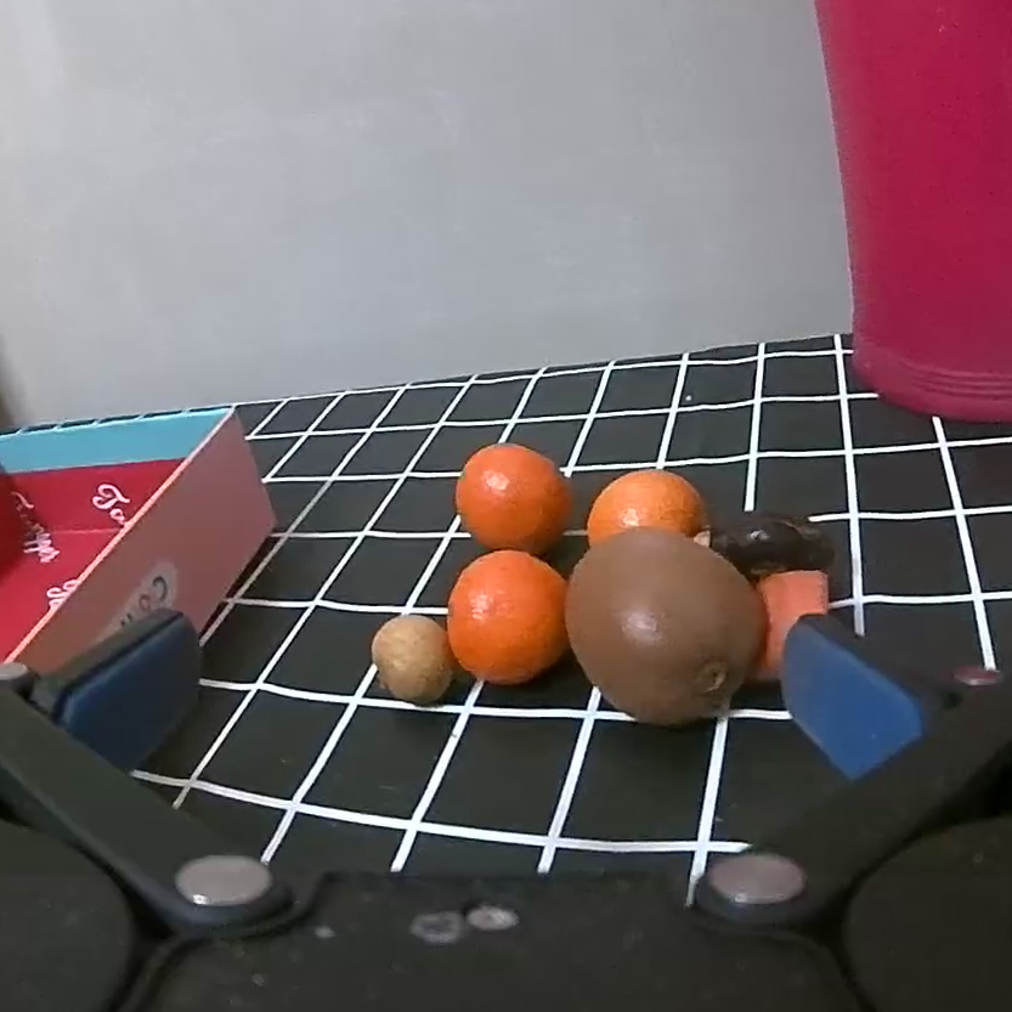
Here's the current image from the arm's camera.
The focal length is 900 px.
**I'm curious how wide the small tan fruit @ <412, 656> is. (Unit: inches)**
0.9

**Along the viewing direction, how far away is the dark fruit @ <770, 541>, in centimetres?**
25.2

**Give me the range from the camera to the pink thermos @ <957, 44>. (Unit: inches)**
10.9

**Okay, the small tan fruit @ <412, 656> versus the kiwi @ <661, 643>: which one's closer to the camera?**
kiwi

